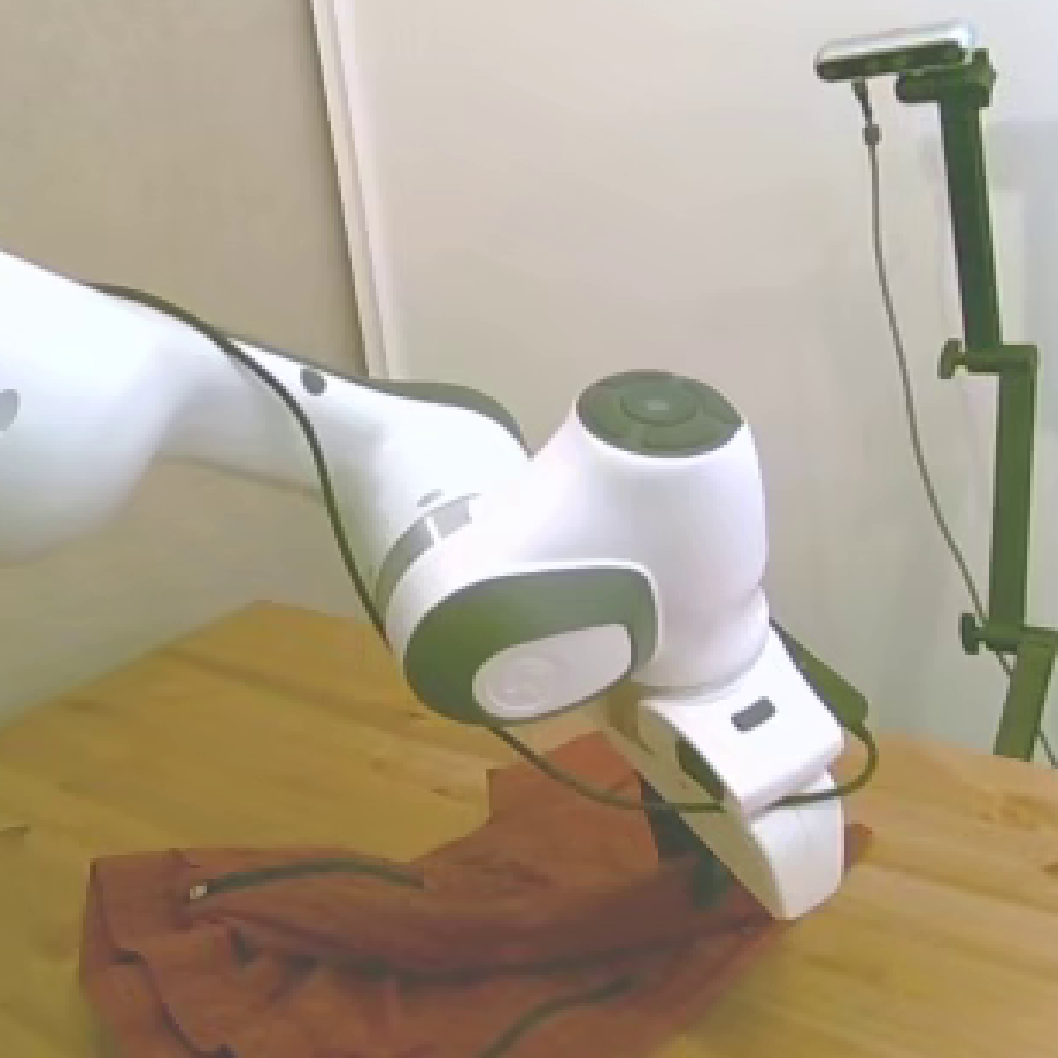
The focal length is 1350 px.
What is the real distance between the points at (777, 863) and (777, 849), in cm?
0.8
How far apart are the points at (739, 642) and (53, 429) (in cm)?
32.4
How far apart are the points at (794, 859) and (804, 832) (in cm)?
1.4
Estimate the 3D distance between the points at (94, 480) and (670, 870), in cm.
46.8
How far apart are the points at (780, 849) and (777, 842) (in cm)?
0.4
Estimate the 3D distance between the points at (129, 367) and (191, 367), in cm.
7.0
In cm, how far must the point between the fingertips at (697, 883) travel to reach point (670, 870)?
1.7
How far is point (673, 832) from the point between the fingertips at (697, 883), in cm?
4.1
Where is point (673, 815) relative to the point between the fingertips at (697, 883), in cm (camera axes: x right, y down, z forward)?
-1.7, -4.6, -2.4
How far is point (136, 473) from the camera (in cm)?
47.1
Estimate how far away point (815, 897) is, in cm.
63.3
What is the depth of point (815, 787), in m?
0.617
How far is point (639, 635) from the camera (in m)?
0.563
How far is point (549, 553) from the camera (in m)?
0.551
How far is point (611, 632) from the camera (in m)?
0.555
